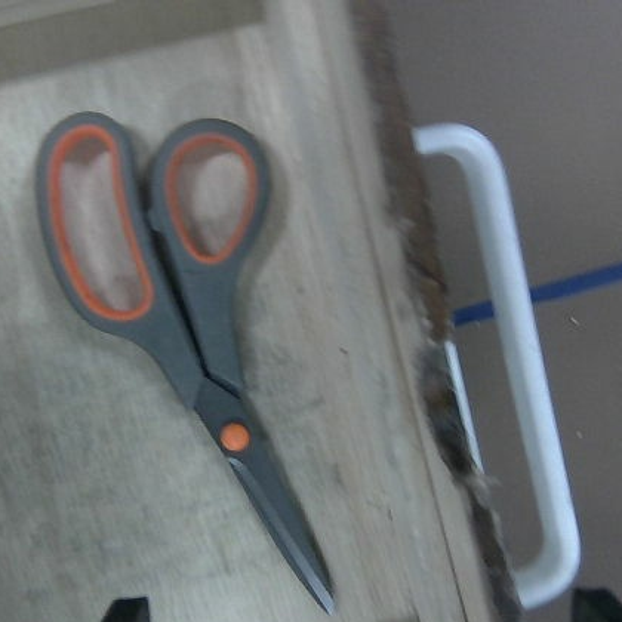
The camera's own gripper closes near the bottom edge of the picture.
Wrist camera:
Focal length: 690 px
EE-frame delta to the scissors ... 5.7 cm left, 6.4 cm up, 8.1 cm forward
